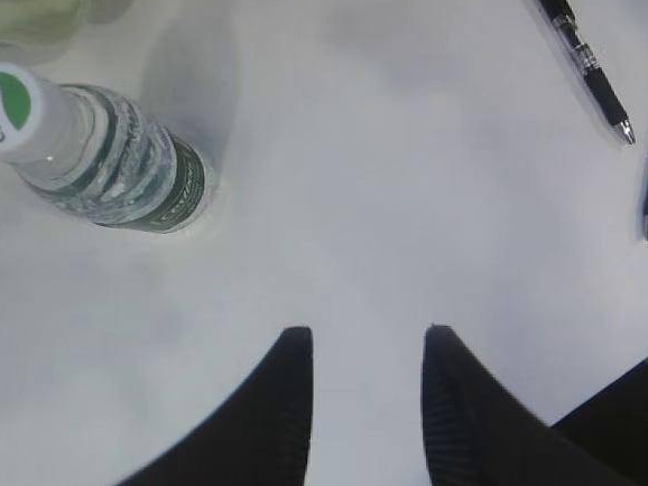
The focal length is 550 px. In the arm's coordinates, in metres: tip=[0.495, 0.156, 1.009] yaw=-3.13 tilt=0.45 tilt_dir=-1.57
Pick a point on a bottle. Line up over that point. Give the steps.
Bottle: pixel (81, 143)
Spot straight below the gripper: (359, 299)
Gap right in the picture ≈ -0.110 m
Gap up in the picture ≈ 0.068 m
Picture right, in the arm's axes = (cos(yaw), sin(yaw)) = (cos(-3.13), sin(-3.13)) = (-1.000, -0.012)
Picture up, in the arm's axes = (-sin(yaw), cos(yaw)) = (0.012, -1.000)
Move = gap right · picture right + gap up · picture up = -0.110 · (-1.000, -0.012) + 0.068 · (0.012, -1.000) = (0.111, -0.067) m
Target = tip + move = (0.495, 0.156) + (0.111, -0.067) = (0.606, 0.089) m
Distance to move = √(0.111² + (-0.067)²) = 0.130 m
Lined up before the move (within 0.02 m)? 0.130 ≥ 0.02, so no
